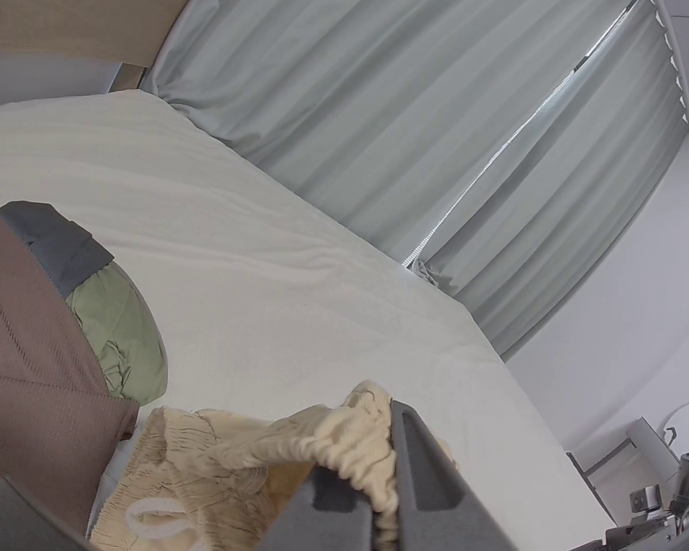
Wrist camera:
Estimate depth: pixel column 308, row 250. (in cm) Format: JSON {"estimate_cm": 74.6}
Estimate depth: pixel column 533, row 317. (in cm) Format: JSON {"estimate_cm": 176.3}
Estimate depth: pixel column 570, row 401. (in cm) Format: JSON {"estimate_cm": 152.5}
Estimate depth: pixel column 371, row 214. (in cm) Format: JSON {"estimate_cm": 124.8}
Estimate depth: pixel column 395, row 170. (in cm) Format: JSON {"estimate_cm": 113.4}
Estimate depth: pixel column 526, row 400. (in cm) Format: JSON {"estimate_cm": 98.2}
